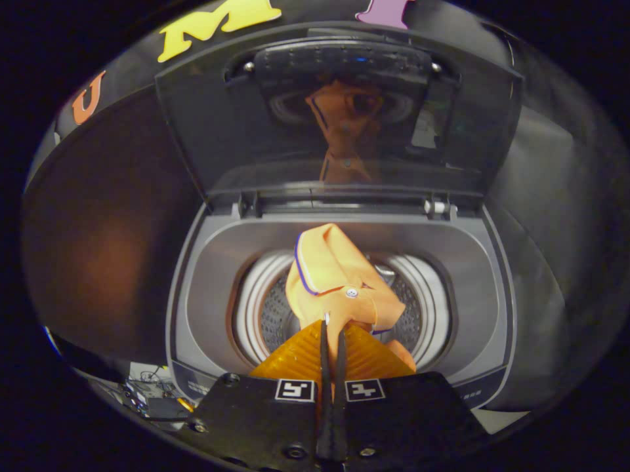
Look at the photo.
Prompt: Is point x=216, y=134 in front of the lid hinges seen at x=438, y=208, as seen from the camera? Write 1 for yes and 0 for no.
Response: 1

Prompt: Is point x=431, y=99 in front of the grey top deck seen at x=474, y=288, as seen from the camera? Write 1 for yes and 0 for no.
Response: 1

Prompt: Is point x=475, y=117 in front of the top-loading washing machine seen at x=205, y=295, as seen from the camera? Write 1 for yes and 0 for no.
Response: 1

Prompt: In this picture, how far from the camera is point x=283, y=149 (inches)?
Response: 7.7 in or so.

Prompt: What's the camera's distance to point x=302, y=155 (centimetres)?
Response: About 19.8 cm.

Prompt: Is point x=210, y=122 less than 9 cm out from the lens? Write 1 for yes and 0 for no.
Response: 0

